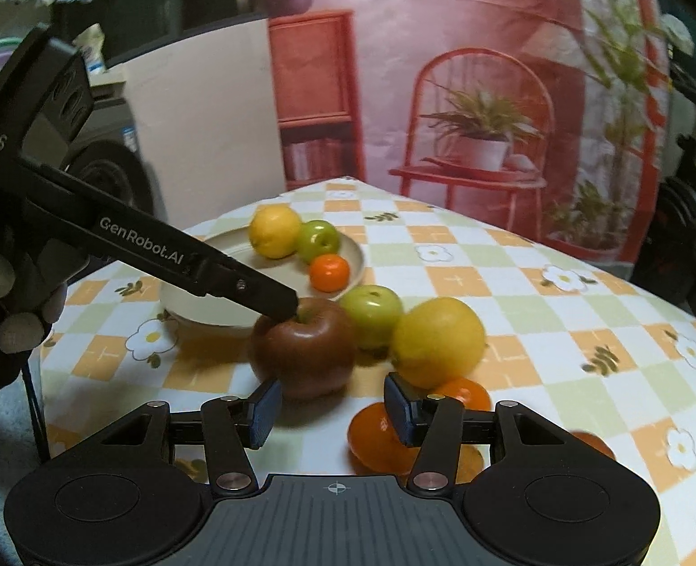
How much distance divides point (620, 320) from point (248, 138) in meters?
1.162

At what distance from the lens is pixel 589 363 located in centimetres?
21.2

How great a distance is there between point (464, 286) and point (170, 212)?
1.274 metres

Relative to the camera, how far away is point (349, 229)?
1.408ft

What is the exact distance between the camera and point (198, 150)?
1.090m

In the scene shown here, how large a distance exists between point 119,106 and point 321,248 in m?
1.187

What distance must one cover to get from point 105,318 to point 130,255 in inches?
10.37

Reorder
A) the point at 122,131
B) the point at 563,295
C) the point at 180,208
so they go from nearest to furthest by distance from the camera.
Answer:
the point at 563,295, the point at 122,131, the point at 180,208

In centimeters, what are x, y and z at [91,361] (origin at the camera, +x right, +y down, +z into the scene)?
(-23.2, 6.7, 23.1)

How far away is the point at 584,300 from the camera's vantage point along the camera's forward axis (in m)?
0.283

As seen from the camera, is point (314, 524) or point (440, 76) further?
point (440, 76)

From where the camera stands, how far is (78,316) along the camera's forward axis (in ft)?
0.954

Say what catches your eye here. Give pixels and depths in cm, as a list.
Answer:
- mandarin (375, 435): 15.2 cm
- red apple (303, 345): 17.4 cm

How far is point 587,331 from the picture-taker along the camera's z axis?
0.244m

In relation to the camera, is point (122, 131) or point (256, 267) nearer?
point (256, 267)

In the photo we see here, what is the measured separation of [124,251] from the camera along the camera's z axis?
0.098 meters

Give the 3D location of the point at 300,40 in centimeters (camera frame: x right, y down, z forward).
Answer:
(-10.7, -59.2, 65.0)

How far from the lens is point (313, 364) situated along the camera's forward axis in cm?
17.4
